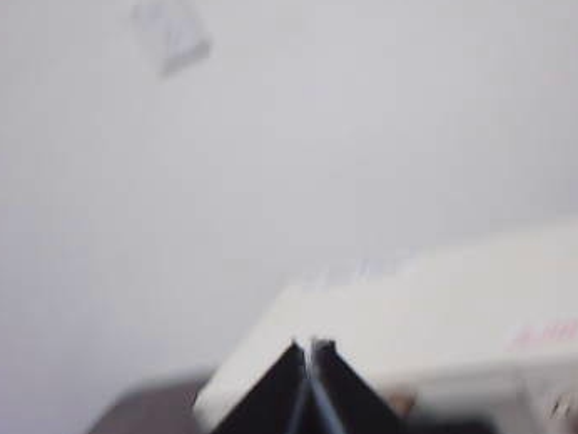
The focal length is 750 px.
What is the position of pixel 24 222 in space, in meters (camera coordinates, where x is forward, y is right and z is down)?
(1.162, -0.401, 0.009)

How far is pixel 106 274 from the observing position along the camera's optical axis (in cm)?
115.6

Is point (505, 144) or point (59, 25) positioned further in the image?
point (59, 25)

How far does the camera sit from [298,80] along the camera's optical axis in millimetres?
881

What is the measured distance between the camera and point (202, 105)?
94.3cm

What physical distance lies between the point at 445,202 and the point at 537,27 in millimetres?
230

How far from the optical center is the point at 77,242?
3.747ft

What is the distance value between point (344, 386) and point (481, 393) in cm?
44.4

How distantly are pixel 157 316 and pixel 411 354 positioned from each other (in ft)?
2.193

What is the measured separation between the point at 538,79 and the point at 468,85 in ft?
0.240

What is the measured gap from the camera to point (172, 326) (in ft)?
3.817

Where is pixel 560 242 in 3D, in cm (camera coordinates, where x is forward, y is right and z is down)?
(61.8, 22.5, 2.2)

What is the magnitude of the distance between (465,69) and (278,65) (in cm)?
21.6

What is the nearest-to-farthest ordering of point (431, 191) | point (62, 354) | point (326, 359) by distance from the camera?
point (326, 359) → point (431, 191) → point (62, 354)

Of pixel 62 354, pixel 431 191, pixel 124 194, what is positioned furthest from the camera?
pixel 62 354

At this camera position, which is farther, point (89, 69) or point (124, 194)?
point (124, 194)

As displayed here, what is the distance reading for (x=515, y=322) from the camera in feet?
1.775

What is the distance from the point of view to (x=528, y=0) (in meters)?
0.750

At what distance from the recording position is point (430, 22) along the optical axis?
79.4cm

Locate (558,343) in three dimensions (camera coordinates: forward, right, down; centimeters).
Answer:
(49.5, 17.9, 8.4)

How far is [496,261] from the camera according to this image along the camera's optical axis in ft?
2.092

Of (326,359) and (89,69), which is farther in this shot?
(89,69)

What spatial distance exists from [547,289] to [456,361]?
0.095 metres
